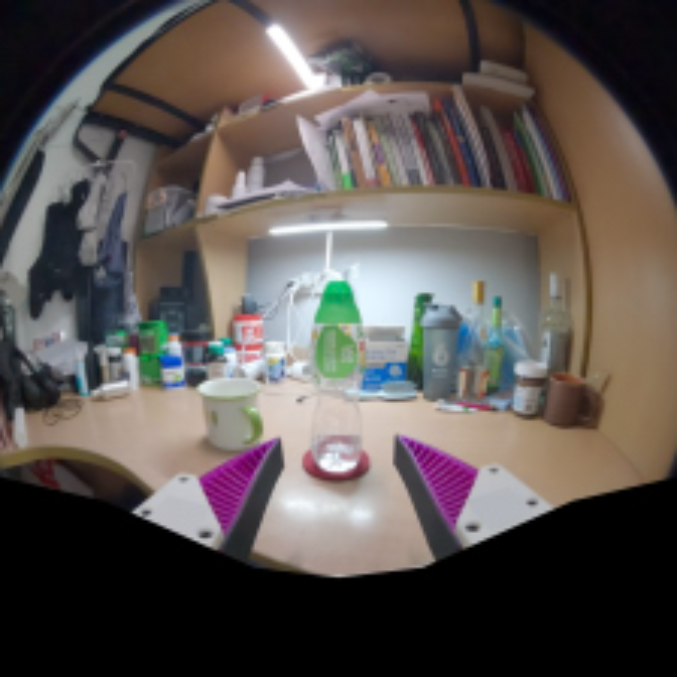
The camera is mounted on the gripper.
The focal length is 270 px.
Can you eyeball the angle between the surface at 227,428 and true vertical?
5°
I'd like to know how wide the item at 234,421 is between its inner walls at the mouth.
8.9 centimeters
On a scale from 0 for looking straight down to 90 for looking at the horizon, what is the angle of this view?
83°
